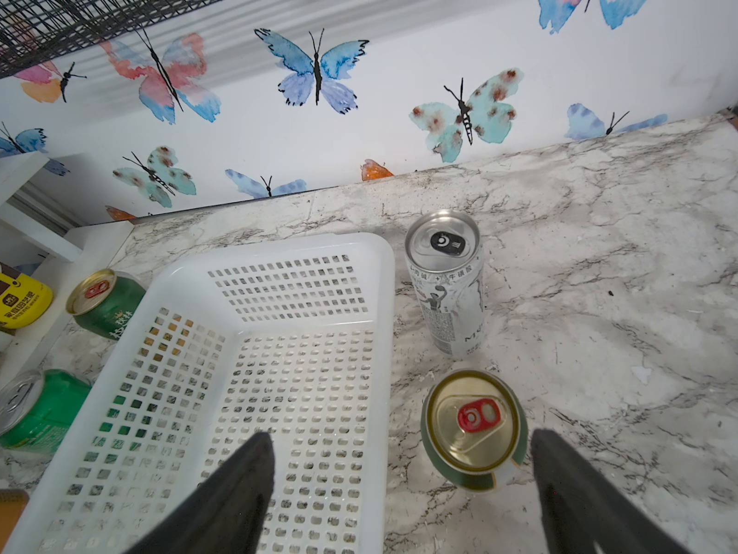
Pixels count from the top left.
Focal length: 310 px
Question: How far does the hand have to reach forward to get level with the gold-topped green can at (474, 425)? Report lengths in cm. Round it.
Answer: Roughly 6 cm.

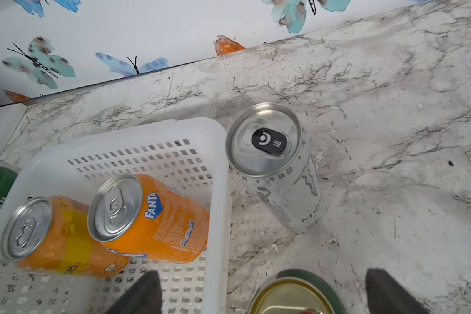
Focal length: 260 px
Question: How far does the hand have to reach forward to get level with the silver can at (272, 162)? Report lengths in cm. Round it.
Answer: Roughly 8 cm.

